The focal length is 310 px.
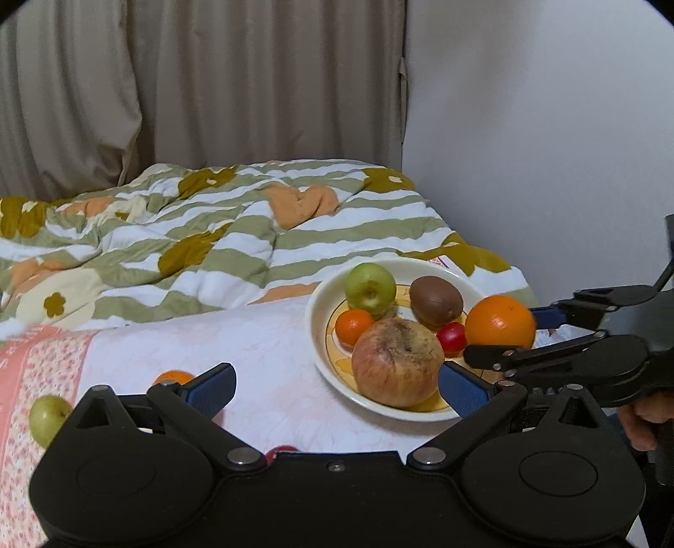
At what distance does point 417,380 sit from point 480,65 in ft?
3.15

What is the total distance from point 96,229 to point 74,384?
715mm

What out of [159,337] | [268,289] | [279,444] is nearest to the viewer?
[279,444]

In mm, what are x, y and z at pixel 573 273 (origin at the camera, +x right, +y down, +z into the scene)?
(569, -49, 600)

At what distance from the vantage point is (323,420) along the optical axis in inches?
9.65

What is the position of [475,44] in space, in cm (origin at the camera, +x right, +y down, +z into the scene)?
(42.0, -75.9, 66.1)

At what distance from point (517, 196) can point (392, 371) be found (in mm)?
769

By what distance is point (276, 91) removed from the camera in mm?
1083

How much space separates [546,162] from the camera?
0.60m

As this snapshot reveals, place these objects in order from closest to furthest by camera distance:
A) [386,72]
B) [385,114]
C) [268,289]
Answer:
[268,289] → [386,72] → [385,114]

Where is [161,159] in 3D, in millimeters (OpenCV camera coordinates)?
(-754, -577, 1116)

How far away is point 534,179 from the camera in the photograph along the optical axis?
25.90 inches

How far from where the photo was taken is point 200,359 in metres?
0.28

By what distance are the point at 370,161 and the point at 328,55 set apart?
1.836 feet

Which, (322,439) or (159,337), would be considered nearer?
(322,439)

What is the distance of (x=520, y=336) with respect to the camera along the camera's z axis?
19.9 cm

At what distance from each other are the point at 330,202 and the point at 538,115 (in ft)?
2.09

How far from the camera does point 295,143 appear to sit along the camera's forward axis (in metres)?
1.28

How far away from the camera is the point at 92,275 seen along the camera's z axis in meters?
0.59

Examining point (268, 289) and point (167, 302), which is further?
point (268, 289)

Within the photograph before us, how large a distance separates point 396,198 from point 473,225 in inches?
10.78

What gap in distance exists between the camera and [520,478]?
0.05 metres

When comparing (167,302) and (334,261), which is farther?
(334,261)
